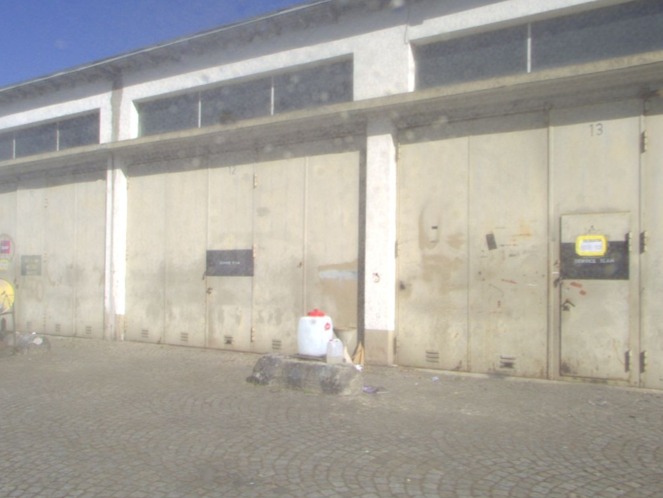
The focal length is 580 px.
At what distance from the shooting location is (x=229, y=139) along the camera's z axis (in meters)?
10.6

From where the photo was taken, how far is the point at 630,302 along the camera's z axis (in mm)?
7556

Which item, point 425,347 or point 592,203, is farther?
point 425,347

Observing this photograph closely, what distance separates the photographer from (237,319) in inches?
412

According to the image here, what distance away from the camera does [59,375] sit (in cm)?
795

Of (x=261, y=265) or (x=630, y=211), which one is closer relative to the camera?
(x=630, y=211)

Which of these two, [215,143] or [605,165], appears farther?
[215,143]

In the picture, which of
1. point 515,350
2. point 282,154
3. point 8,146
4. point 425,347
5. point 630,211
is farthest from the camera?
point 8,146

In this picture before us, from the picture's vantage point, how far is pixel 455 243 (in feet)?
28.3

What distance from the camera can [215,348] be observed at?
34.9ft

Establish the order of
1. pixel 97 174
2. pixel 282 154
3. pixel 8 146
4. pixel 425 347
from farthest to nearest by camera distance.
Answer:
pixel 8 146
pixel 97 174
pixel 282 154
pixel 425 347

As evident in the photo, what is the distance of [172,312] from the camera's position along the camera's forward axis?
36.8ft

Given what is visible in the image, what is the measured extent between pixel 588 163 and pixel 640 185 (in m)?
0.66

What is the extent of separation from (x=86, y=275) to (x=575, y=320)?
9.76 metres

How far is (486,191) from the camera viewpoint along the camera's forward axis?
846 cm

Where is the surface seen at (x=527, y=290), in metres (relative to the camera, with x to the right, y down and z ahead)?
(2.67, 0.55, 8.13)

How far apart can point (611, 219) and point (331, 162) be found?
421cm

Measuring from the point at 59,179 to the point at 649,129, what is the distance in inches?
458

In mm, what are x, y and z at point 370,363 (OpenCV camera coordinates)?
(594, 1706, 9020)

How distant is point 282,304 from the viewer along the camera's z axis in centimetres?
1001

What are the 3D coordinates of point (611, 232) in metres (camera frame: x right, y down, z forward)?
(3.57, -0.20, 7.70)

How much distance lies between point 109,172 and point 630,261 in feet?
31.9

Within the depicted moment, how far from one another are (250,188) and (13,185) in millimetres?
7295
